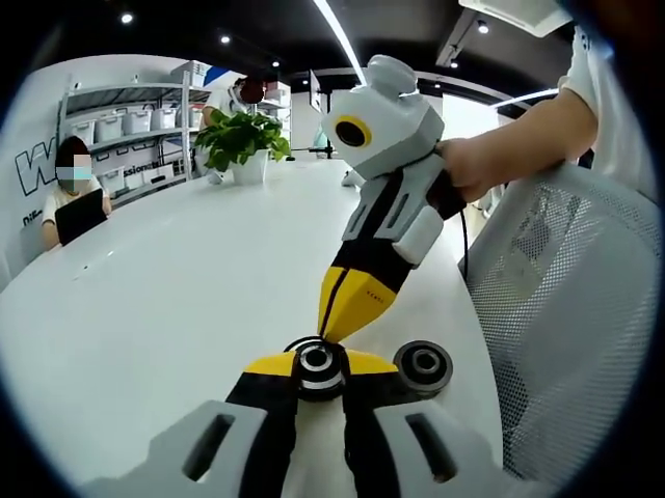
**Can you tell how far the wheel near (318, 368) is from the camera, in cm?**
Depth: 11.5 centimetres.

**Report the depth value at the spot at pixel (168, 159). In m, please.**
2.098 metres.

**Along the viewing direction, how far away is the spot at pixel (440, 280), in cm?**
Maybe 22.7 centimetres.

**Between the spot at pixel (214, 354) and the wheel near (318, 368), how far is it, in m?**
Best guess: 0.084 metres.

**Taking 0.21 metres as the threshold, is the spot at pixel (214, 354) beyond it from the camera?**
no

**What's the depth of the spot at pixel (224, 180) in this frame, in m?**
It's roughly 0.900 metres from the lens.

